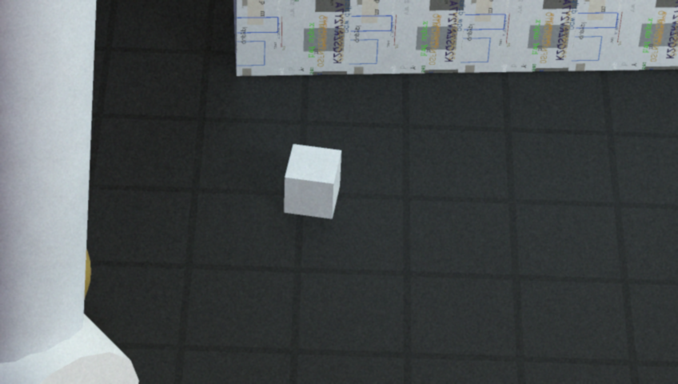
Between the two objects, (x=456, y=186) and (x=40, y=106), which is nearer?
(x=40, y=106)

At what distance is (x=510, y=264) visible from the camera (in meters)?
1.104

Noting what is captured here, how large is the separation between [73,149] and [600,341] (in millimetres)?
351

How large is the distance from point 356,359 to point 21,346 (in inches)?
9.34

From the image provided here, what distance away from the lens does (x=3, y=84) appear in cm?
77.6

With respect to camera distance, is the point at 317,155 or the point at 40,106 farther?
the point at 317,155

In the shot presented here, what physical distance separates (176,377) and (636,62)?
12.57 inches

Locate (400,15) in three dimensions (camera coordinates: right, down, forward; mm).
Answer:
(32, -90, 1173)

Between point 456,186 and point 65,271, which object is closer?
point 65,271

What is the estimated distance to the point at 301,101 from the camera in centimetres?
118.3

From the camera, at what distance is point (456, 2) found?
1169 millimetres

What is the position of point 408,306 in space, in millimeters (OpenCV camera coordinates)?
(33, 54, 1082)

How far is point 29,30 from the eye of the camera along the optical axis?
0.761 meters

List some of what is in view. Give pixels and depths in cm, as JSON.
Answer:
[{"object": "block", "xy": [312, 181], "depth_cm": 110.6}]

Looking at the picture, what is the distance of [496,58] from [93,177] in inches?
8.72

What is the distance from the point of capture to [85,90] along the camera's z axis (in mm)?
796

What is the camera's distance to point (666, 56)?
3.947 ft

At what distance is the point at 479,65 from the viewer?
1199 mm
